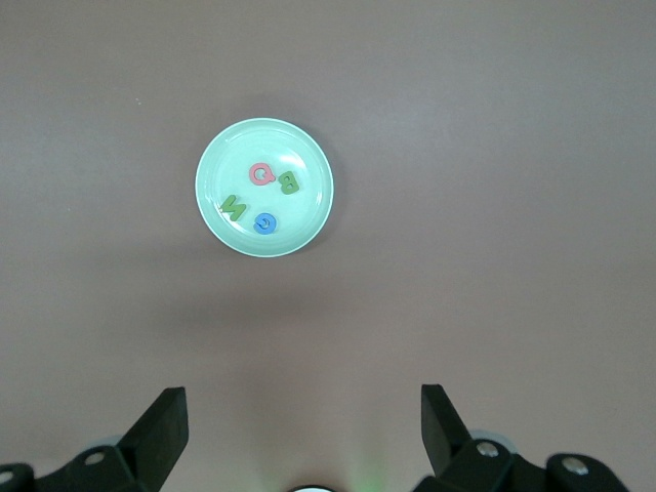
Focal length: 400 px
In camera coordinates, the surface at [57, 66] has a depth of fifty-seven centimetres.
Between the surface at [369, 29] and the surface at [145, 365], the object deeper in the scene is the surface at [145, 365].
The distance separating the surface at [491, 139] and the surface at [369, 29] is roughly twenty-three centimetres.
